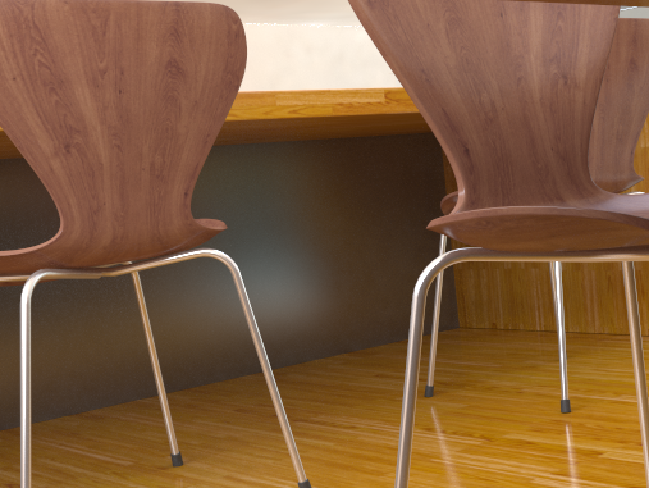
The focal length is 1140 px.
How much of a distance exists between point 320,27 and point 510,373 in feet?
37.5

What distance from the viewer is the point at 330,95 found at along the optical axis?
2.04 meters

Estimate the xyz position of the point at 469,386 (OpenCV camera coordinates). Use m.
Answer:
(0.30, 0.29, 2.30)

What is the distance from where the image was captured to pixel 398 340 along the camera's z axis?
307 cm

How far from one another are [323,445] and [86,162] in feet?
2.33

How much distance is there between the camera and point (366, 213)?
3.01 meters

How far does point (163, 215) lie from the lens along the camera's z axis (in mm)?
1533

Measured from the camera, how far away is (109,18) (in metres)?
1.45

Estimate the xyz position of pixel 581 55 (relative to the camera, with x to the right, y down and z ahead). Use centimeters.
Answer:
(27, -20, 116)

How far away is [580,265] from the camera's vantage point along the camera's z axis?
2.82m

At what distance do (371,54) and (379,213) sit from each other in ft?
36.4

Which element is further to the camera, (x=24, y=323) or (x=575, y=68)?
(x=24, y=323)

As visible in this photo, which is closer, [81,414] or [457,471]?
[457,471]

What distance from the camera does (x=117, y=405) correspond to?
8.42ft

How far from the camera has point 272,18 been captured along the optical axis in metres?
12.6

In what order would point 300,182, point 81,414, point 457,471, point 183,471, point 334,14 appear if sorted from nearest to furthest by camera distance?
point 457,471
point 183,471
point 81,414
point 300,182
point 334,14

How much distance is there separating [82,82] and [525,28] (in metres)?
0.58

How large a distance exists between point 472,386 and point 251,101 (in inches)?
30.3

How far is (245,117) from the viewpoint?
1.93 m

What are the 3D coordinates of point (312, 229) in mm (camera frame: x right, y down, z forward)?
(-28, -36, 2906)

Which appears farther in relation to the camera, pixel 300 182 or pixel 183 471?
pixel 300 182

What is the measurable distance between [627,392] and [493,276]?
104 cm

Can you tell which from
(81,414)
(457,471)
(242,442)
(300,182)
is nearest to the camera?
(457,471)
